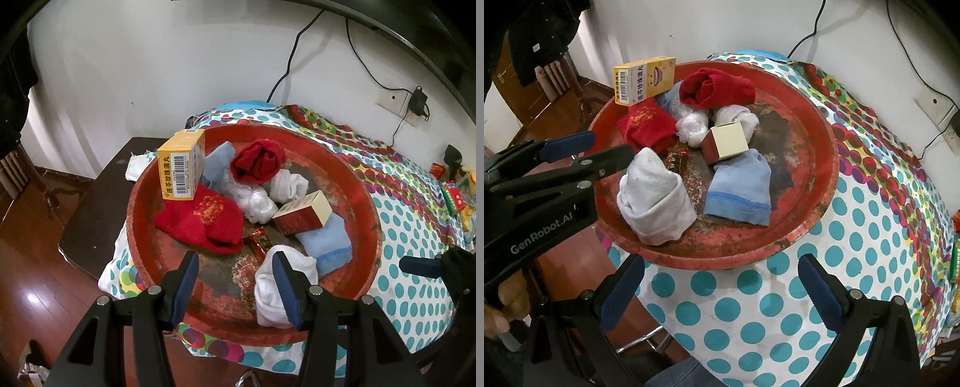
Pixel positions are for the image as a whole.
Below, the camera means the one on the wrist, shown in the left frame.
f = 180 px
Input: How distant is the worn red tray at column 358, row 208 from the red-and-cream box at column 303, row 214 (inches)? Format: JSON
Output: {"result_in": 5.2}
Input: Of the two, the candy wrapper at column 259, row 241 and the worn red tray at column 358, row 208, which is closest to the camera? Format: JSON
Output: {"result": "candy wrapper"}
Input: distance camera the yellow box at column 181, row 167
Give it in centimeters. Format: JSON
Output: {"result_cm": 14.7}
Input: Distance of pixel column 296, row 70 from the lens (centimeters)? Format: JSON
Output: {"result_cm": 33.5}
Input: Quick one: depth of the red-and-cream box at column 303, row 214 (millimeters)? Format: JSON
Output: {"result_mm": 176}
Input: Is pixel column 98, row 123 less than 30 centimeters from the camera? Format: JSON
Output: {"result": false}
